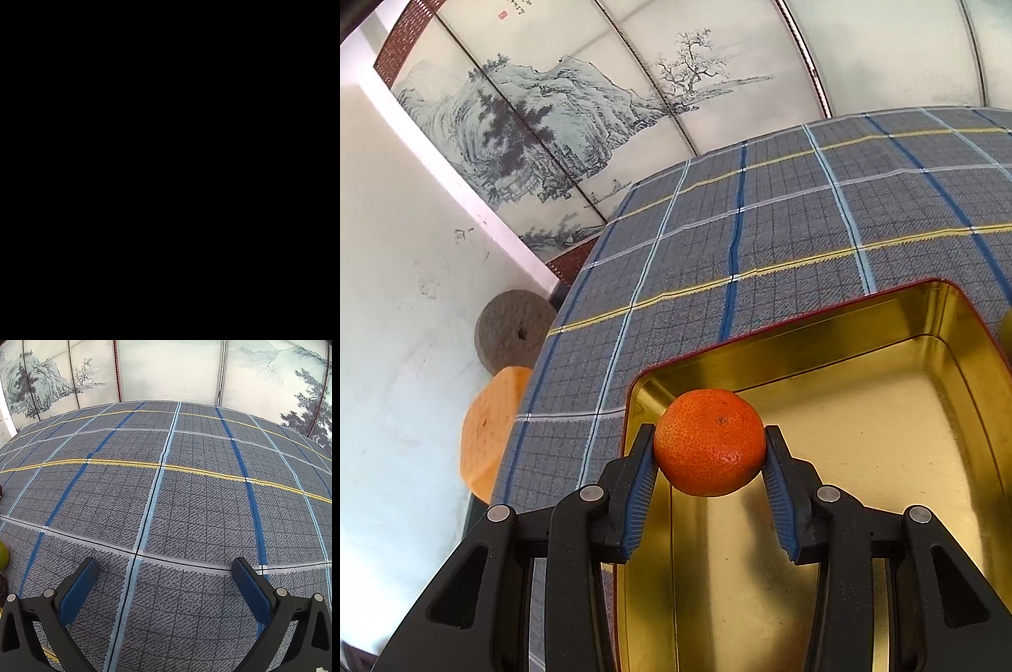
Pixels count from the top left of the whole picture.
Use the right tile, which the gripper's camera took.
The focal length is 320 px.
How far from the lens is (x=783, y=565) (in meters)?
0.12

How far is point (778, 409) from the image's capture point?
0.17m

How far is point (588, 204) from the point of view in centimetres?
122.9

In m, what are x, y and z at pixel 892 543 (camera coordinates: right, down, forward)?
(0.053, 0.052, 0.053)

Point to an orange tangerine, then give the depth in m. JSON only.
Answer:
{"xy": [709, 442], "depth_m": 0.096}

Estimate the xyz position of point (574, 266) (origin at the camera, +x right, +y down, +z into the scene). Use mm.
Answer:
(-527, -355, 1566)

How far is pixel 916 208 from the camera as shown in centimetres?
19.4

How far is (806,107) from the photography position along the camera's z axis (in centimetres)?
62.2

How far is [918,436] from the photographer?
0.380ft

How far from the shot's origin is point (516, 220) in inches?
52.75

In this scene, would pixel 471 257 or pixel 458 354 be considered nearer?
pixel 458 354

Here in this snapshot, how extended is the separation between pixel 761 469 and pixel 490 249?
5.548 ft

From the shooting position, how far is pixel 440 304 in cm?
114.0

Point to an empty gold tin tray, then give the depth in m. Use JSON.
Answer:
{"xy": [980, 362], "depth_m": 0.089}

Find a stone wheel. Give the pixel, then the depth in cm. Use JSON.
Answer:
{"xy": [512, 331], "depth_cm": 135.3}

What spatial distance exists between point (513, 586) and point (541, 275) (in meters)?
1.76

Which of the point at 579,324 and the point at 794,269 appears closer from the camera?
the point at 794,269

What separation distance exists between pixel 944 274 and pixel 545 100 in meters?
1.25

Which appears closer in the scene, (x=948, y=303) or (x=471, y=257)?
(x=948, y=303)

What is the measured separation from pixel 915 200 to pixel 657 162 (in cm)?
101.0
